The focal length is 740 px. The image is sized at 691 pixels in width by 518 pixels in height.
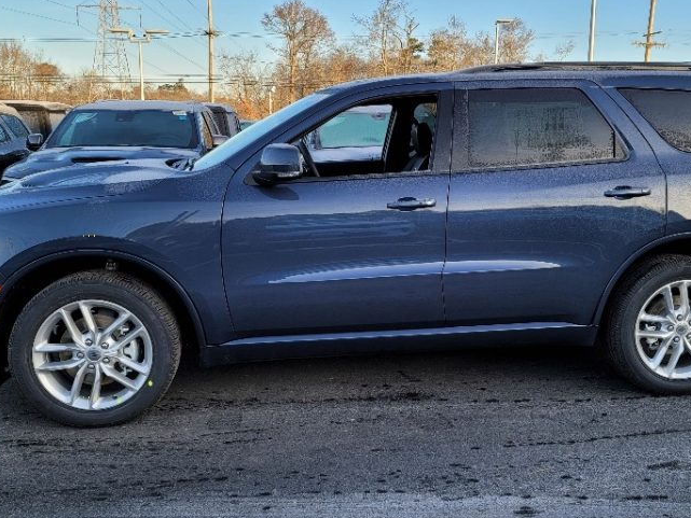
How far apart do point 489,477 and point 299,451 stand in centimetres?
93

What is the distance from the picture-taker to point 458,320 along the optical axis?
13.2 feet

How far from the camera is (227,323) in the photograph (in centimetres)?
390

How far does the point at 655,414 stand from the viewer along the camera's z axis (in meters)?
3.95

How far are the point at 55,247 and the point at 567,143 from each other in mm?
2753

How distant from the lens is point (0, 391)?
14.7 feet

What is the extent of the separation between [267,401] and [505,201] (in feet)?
5.71

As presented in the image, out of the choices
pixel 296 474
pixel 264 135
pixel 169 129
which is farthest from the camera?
pixel 169 129

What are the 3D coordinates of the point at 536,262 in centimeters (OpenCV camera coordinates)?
(103, 2, 397)

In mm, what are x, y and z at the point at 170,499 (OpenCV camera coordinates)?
(-734, 1013, 3196)

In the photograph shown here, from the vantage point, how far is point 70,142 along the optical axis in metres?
8.78

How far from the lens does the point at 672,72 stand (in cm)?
425

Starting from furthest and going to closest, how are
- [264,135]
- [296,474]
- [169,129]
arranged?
[169,129] > [264,135] > [296,474]

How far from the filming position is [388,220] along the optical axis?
3.86 m

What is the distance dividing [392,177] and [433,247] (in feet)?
1.42

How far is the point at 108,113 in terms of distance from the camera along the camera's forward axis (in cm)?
921

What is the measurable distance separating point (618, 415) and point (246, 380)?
218 cm

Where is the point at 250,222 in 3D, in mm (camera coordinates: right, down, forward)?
(-483, -189, 3827)

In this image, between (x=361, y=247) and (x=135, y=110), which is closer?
(x=361, y=247)

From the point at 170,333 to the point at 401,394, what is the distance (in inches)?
53.7

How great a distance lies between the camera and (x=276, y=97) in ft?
196

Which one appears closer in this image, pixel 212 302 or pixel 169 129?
pixel 212 302

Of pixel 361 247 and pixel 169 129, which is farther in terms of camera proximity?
pixel 169 129
